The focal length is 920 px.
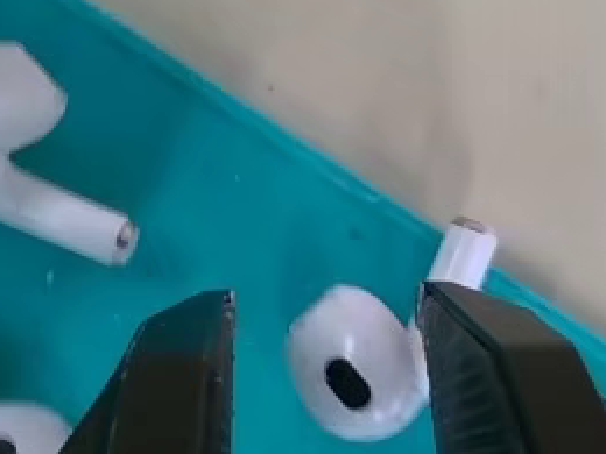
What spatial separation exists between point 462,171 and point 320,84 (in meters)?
0.026

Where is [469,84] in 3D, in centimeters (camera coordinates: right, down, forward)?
(2.6, -2.2, 14.4)

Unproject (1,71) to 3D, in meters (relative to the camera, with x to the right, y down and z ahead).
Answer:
(-0.037, -0.019, 0.110)

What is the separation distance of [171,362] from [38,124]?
51 mm

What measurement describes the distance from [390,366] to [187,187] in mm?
38

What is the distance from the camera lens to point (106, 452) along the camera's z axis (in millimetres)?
67

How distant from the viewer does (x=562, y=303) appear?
14.2cm

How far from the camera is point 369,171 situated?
139mm

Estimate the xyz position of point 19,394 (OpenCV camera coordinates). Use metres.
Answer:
(-0.037, 0.022, 0.120)

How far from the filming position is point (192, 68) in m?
0.131

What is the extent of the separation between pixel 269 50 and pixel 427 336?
0.056m

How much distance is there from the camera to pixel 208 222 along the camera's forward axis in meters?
0.128

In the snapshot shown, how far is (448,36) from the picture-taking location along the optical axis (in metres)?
0.145

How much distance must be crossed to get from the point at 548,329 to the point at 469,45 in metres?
0.075

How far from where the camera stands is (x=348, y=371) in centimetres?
11.5

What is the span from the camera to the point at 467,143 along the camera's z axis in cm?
14.3

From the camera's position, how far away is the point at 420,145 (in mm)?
141
